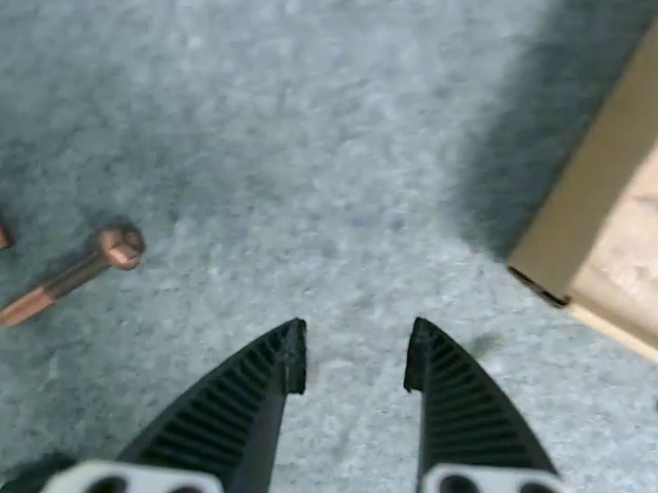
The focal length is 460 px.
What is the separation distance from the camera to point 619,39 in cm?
17.6

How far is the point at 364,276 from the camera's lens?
0.656 ft

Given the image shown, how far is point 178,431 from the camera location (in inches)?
3.37

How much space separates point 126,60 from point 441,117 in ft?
0.423

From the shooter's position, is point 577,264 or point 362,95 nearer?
point 577,264

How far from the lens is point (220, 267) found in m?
0.203

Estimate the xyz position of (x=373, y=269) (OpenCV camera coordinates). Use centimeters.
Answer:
(1.4, 1.0, 19.9)

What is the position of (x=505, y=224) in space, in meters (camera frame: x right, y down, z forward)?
(0.068, -0.009, 0.192)

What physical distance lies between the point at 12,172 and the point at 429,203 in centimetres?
17.9

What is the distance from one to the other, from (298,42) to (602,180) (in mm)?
122

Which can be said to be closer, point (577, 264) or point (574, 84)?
point (577, 264)

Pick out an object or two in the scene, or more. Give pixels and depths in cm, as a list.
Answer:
- bolt [72,272]: 19.8 cm
- cardboard box [607,204]: 14.5 cm

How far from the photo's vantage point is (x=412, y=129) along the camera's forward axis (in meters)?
0.187

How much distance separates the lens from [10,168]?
200 millimetres

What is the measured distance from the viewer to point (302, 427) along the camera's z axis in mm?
215

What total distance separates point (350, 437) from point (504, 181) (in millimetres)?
133

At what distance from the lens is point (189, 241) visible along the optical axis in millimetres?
201
